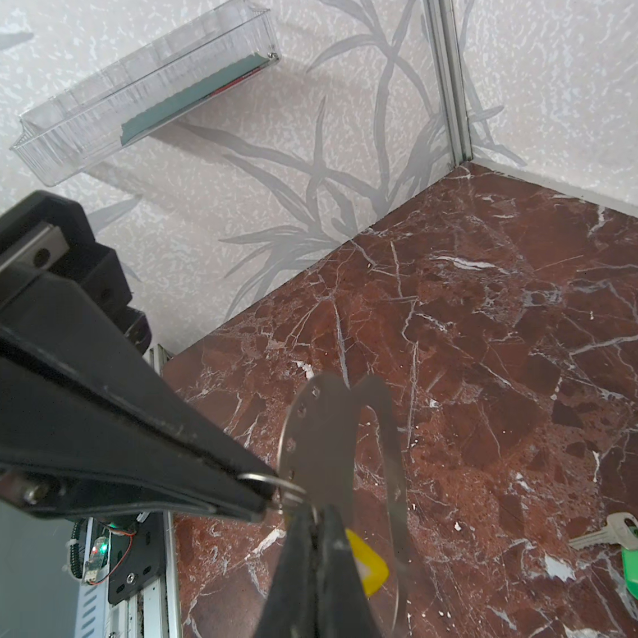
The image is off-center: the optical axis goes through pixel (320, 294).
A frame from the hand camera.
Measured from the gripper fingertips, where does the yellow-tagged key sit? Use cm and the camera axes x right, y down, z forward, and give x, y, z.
[1.9, 2.4, 2.0]
